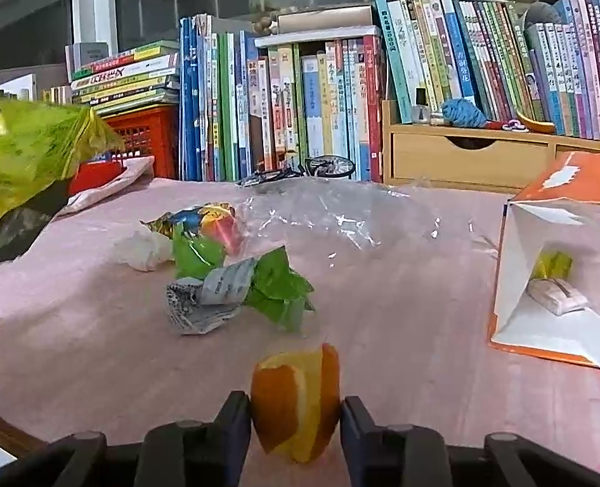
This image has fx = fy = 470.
Depth to the surface at x=382, y=33, please. [cm] 68.0 centimeters
is the surface at x=356, y=455 more distant from the lens than the surface at x=428, y=226
(Y/N) N
Quick one: depth of the surface at x=2, y=370 in cm? 24.0 centimeters
please estimate depth for the surface at x=156, y=337
[cm] 27.4 centimeters
Between the surface at x=382, y=33 and the surface at x=428, y=226, how far is it in cm? 38.1 centimeters
Could you check if the surface at x=67, y=221 is closer to the camera than 100 centimeters? (Y/N) Y
